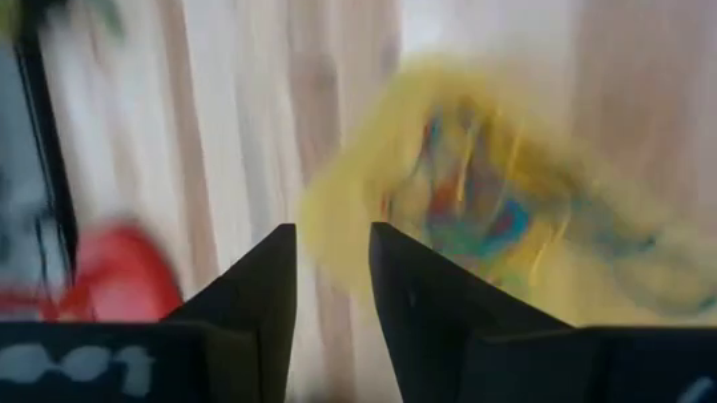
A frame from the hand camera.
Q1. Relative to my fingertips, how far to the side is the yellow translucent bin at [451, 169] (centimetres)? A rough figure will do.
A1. Right by 8 centimetres.

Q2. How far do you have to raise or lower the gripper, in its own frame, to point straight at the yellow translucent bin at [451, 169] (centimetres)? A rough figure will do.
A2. Down by 3 centimetres.

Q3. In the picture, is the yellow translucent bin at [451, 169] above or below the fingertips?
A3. Above.

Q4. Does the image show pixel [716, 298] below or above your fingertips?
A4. Below.

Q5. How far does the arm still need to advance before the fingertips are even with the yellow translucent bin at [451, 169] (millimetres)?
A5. Roughly 143 millimetres.

